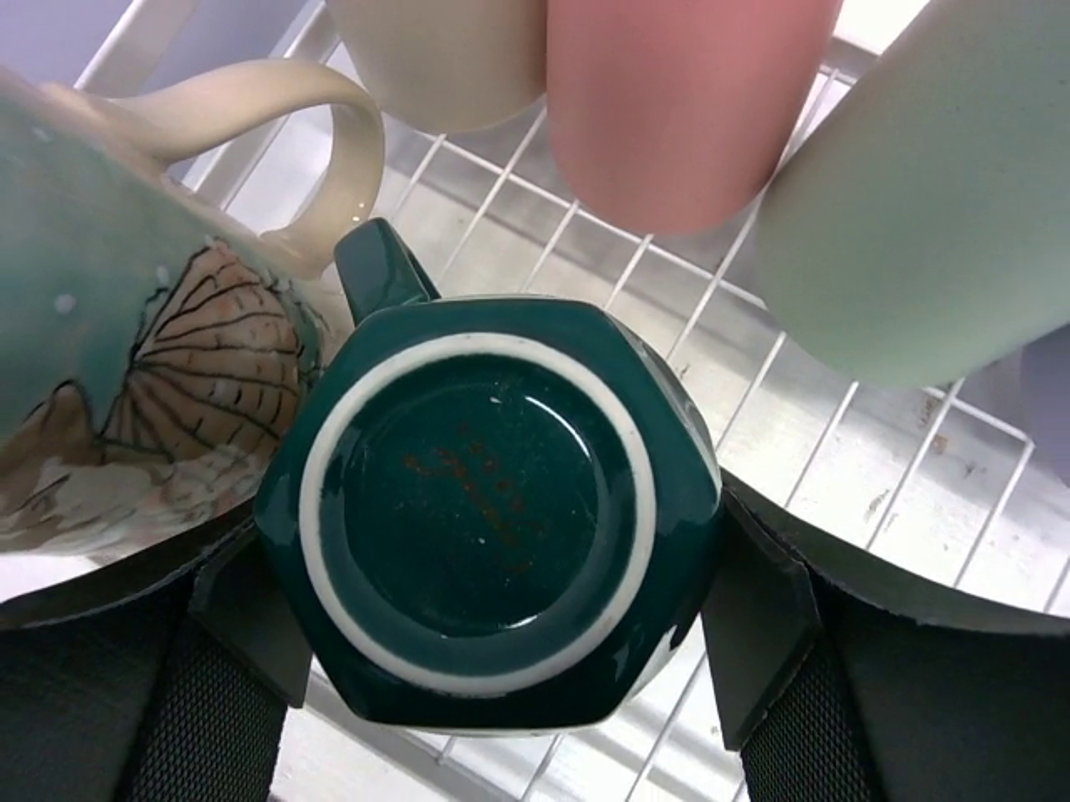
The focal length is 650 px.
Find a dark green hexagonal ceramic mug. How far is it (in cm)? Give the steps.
Location: (485, 518)
Edge pixels: (256, 514), (719, 514)
Size in the image = 719 - 256 = 463 px
Real size ≈ 6.7 cm
Depth = focal length · real size / size in the image = 650 · 6.7 / 463 = 9.4 cm
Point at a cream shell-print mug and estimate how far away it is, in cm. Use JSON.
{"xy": [134, 335], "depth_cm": 9.7}
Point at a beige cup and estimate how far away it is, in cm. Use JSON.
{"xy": [443, 59], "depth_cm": 18.3}
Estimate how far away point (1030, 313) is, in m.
0.141
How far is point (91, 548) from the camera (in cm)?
12.1
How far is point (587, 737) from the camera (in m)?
0.230
